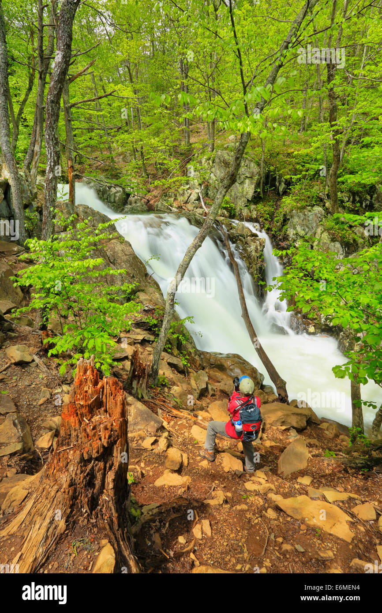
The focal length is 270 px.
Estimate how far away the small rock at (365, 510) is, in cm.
296.5
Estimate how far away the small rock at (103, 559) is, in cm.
165.3
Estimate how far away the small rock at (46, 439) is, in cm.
353.7
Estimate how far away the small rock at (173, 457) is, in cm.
370.5
